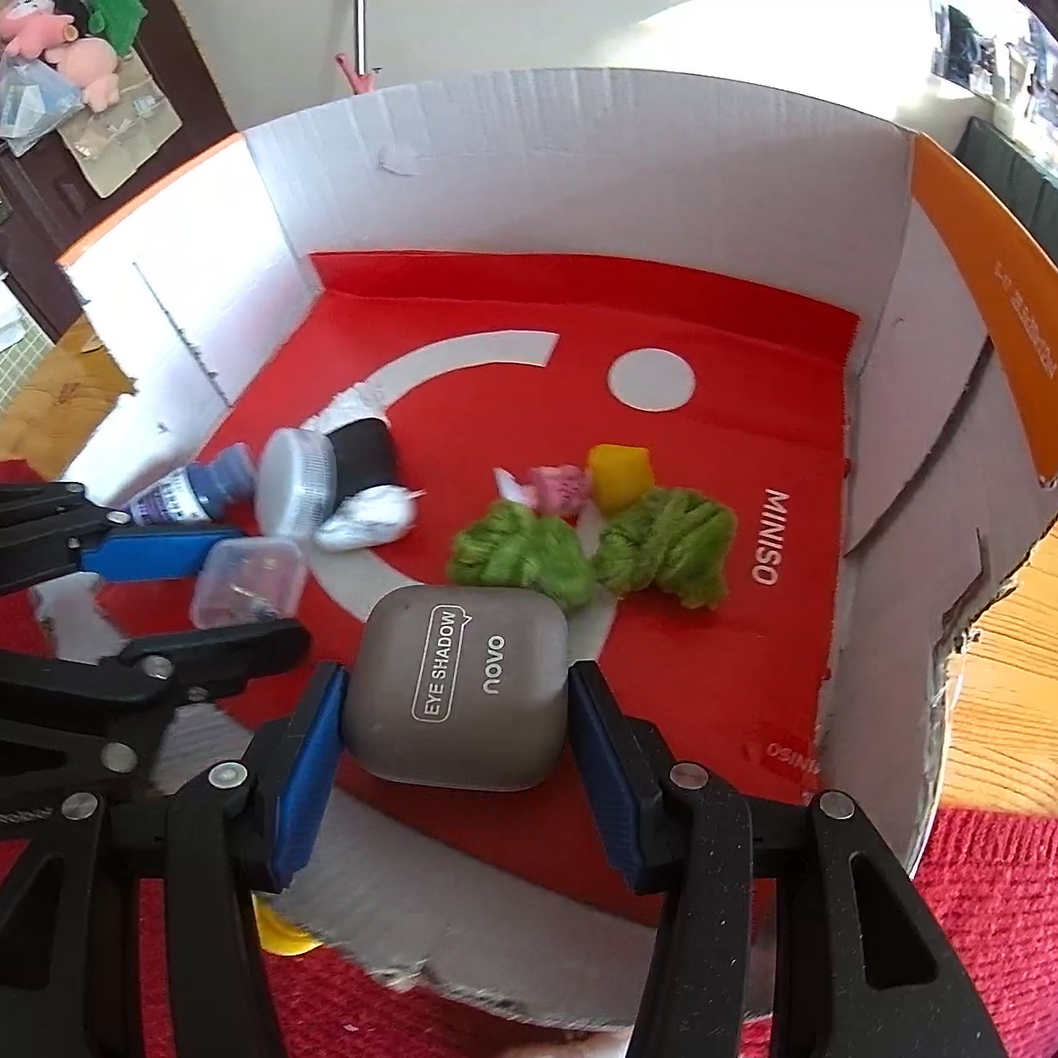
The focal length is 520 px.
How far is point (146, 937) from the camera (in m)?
0.119
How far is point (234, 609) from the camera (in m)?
0.148
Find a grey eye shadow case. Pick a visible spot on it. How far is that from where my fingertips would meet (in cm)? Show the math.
Where the fingertips would meet: pixel (459, 684), depth ≈ 12.9 cm
Grey eye shadow case: pixel (459, 687), depth ≈ 10.5 cm
Ahead = object depth − fingertip depth = 10.5 − 12.9 = -2.4 cm
Right of the fingertips ≈ 0.0 cm
Down from the fingertips ≈ -0.6 cm
Straight-line distance = √(ahead² + right² + down²) = √((-2.4)² + 0.0² + (-0.6)²) = 2.5 cm
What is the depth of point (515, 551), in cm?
13.2
